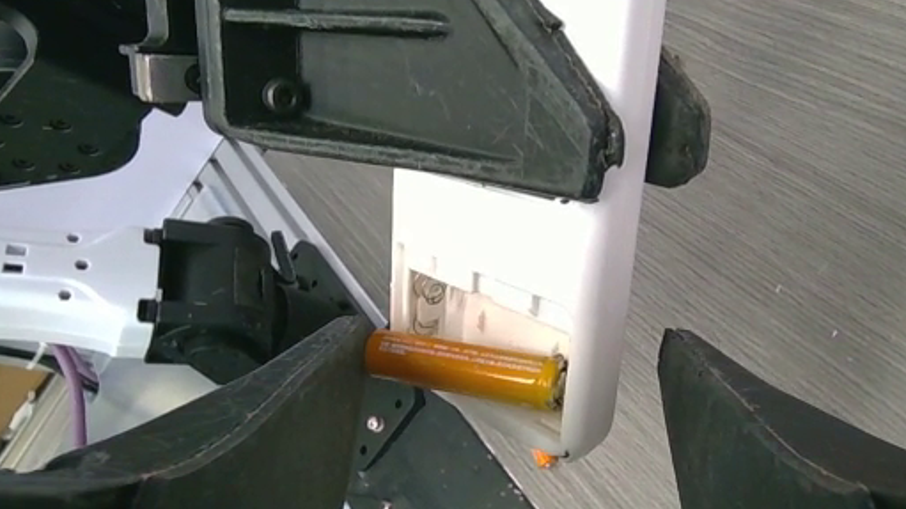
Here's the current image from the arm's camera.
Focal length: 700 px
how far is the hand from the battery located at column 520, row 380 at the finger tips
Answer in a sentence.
From the end effector fingertips to the battery located at column 520, row 380 it is 27 mm.
